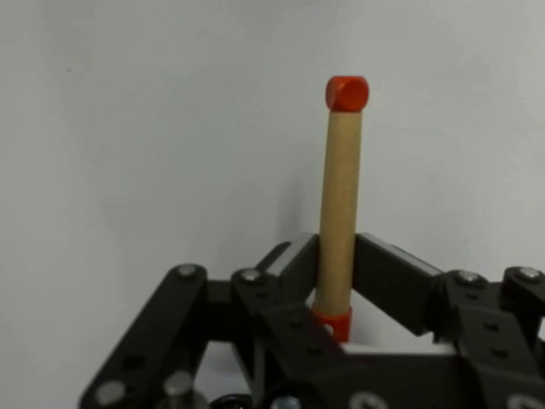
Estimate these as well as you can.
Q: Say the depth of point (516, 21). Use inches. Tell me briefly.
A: In this image, the depth of point (516, 21) is roughly 6.4 inches.
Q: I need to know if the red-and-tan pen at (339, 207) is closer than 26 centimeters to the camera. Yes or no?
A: yes
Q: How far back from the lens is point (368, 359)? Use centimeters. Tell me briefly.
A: Point (368, 359) is at a depth of 8.8 centimeters.
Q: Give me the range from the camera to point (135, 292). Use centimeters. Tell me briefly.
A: Looking through the camera, point (135, 292) is about 25.7 centimeters away.
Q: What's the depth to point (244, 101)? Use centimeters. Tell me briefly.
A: From where the picture was taken, point (244, 101) is about 18.9 centimeters away.
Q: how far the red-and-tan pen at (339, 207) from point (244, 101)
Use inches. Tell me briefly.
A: A straight line from the red-and-tan pen at (339, 207) to point (244, 101) would be 2.8 inches long.
